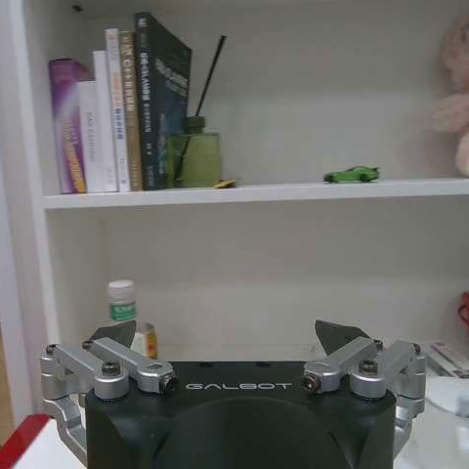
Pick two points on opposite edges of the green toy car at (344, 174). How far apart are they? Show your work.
Actual size ≈ 7.8 cm
Endpoints: (325, 174), (379, 174)
Size in pixels = 379 − 325 = 54 px
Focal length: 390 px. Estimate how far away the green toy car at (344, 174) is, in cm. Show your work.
Depth = focal length × actual size ÷ size in pixels = 390 × 7.8 ÷ 54 = 56.3 cm
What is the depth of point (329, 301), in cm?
79.7
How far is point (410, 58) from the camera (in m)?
0.705
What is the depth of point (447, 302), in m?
0.779
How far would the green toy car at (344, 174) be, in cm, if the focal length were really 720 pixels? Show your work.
Depth = focal length × actual size ÷ size in pixels = 720 × 7.8 ÷ 54 = 104.0 cm
